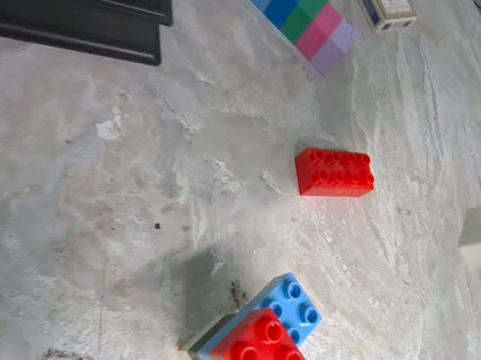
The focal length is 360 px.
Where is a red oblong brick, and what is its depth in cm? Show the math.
Location: (336, 171)
Edge pixels: (296, 171), (372, 173)
Span in pixels = sqrt((372 - 296)^2 + (173 - 171)^2) = 76 px
Real span ≈ 6.5 cm
Depth = focal length * real span / span in pixels = 360 * 6.5 / 76 = 30.8 cm
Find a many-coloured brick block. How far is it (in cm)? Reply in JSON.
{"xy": [302, 5], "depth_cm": 31.0}
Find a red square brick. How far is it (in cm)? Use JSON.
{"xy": [260, 358], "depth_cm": 17.0}
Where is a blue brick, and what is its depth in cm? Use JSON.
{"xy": [294, 305], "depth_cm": 20.0}
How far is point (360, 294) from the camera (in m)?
0.29
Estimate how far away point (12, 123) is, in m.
0.21
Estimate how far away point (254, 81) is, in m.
0.30
